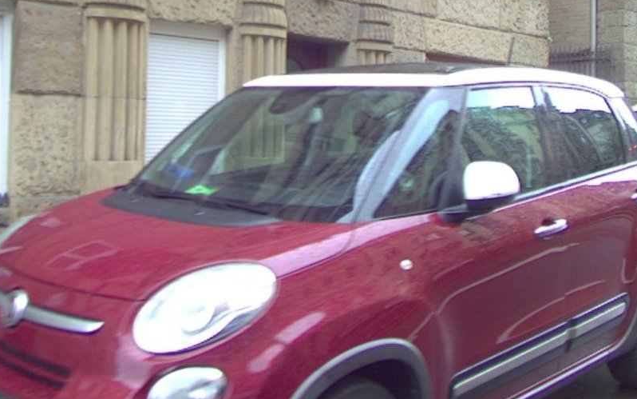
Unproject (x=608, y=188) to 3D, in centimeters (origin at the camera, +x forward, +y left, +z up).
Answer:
(398, -136, 7)

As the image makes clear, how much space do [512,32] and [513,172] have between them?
8.84 meters

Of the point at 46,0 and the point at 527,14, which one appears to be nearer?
the point at 46,0

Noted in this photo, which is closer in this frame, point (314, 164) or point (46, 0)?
point (314, 164)

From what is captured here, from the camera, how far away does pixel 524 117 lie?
3812 mm

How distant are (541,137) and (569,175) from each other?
0.20 metres

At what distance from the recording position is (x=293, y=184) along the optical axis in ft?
14.7

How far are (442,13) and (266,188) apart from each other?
23.6ft

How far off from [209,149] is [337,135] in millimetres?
944

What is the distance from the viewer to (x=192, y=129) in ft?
12.6

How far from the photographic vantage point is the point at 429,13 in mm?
10633

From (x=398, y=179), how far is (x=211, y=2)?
11.5 feet

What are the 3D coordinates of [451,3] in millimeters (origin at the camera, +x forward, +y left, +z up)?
(10962, -1815, 2586)

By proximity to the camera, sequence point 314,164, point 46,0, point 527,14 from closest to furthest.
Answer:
point 314,164 → point 46,0 → point 527,14

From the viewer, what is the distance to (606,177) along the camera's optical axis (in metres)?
4.01

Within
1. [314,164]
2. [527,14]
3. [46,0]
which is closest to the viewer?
[314,164]

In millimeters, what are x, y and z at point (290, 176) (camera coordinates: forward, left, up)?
(4541, 162, 126)

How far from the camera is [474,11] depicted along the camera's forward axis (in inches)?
449

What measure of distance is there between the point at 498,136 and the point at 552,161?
17.3 inches

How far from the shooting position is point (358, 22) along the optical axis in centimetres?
954

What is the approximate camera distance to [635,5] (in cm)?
1545

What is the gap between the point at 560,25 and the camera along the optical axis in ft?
52.9
